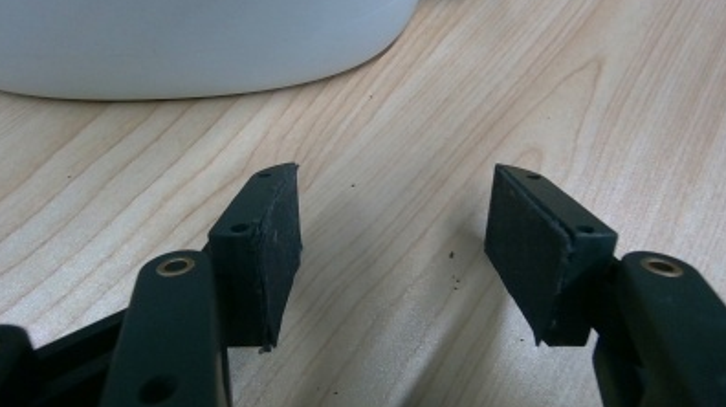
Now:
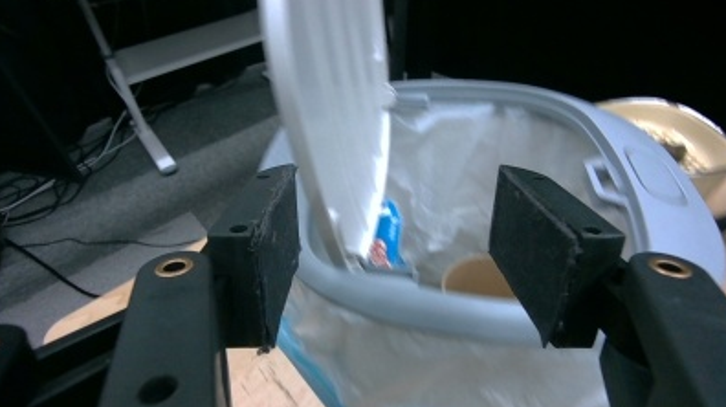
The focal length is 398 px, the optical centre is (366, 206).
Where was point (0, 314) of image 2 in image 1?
out of view
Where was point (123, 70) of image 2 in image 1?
out of view
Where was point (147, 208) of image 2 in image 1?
out of view
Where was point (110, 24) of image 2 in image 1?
out of view
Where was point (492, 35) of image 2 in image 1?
out of view
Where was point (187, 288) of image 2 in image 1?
on the gripper
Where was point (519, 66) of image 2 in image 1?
out of view
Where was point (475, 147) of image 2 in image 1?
out of view
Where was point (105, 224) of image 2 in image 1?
out of view
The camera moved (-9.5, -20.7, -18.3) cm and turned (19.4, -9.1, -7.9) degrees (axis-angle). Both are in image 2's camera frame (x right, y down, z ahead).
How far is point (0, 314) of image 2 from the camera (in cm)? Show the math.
Same point in image 1: out of view, so can't triangulate
Estimated depth ≈ 120.2 cm
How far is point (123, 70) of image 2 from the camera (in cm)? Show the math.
Same point in image 1: out of view, so can't triangulate
Estimated depth ≈ 175.1 cm
